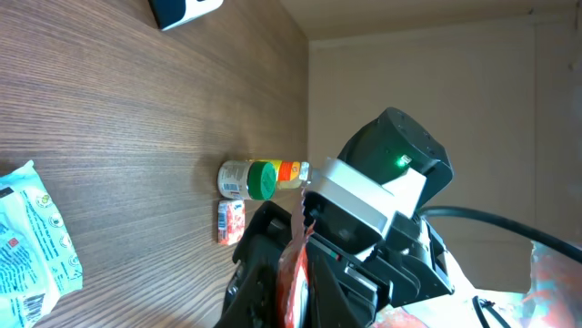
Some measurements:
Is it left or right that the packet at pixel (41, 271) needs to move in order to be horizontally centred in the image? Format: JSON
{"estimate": "right"}
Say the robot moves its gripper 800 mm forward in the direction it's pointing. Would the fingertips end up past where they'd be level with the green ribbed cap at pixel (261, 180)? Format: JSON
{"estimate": true}
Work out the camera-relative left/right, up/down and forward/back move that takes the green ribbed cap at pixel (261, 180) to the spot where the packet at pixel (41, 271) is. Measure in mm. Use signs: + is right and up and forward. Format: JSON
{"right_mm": -141, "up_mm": -56, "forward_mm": -255}
